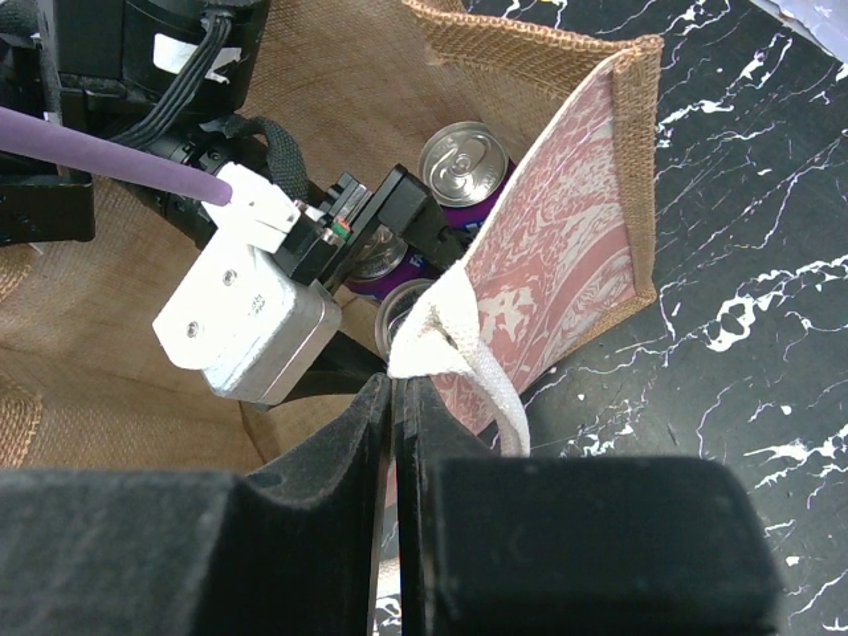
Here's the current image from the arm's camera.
Q: Checking alignment with the purple can seen at x=467, y=166: does the arm go left or right?
Options: right | left
A: right
Q: What depth does the camera see the purple can seen at x=467, y=166 at?
Options: 20 cm | 14 cm | 44 cm | 30 cm
A: 30 cm
